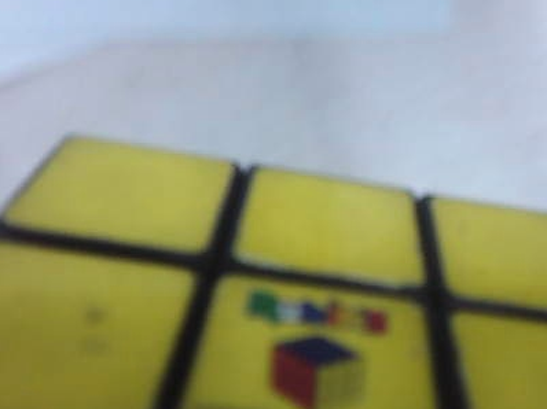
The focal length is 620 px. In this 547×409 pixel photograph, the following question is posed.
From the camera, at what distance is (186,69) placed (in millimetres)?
188

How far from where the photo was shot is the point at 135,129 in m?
0.186

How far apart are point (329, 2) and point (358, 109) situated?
0.110ft

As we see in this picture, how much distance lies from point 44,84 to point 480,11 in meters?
0.139

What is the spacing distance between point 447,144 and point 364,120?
3.2 cm

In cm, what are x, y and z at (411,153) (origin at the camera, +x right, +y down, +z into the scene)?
(4.6, -1.7, 20.7)

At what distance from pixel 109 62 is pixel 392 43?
8.7 centimetres

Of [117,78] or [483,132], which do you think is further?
[483,132]

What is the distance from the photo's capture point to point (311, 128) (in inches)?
7.81

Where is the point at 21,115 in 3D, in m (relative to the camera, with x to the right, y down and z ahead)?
(-0.067, -0.023, 0.178)

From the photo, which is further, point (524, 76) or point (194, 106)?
point (524, 76)

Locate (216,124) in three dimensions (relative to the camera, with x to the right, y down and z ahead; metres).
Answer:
(-0.017, -0.024, 0.191)

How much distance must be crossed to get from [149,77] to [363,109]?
6.6 cm

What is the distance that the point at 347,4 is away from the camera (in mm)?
199

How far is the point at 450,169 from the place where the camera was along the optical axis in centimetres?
21.1

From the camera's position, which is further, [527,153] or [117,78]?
[527,153]

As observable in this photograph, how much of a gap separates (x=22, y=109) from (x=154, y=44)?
1.56 inches

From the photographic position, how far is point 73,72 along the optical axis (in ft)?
0.593

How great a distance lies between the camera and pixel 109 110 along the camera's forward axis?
0.184 metres

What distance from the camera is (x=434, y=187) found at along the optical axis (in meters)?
0.210

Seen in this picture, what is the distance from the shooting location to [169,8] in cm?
18.6
